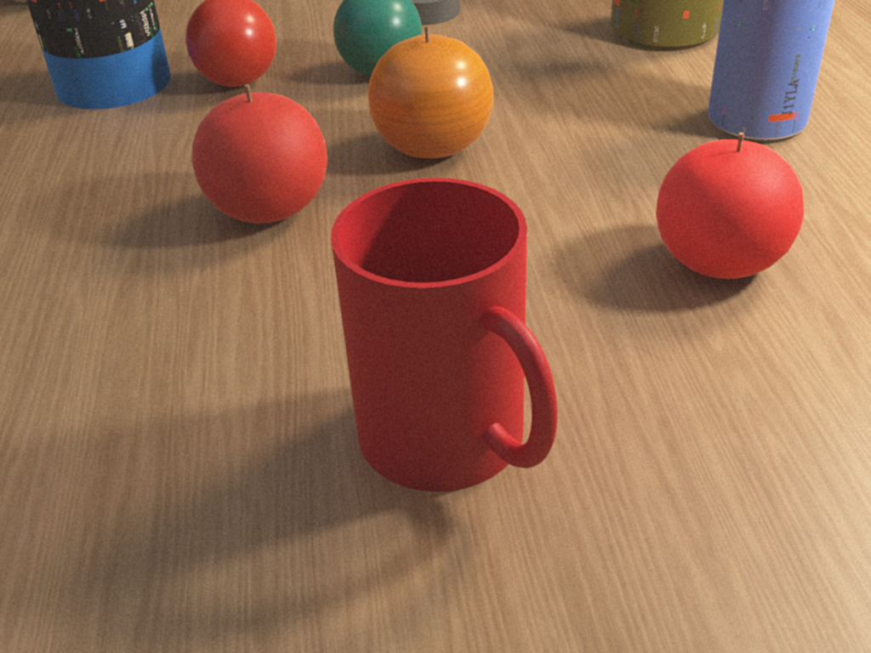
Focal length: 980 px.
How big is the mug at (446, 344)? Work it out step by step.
Actual size ≈ 13.5 cm
Endpoints: (424, 178), (466, 487)
Size in pixels = √((466 − 424)² + (487 − 178)²) = 312 px
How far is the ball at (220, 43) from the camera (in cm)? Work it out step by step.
Actual size ≈ 6.5 cm
Endpoints: (185, 43), (276, 43)
Size in pixels = 276 − 185 = 91 px
Depth = focal length × actual size / size in pixels = 980 × 6.5 / 91 = 70.0 cm
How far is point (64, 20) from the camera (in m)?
0.689
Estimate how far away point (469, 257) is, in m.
0.436
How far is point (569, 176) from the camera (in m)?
0.628
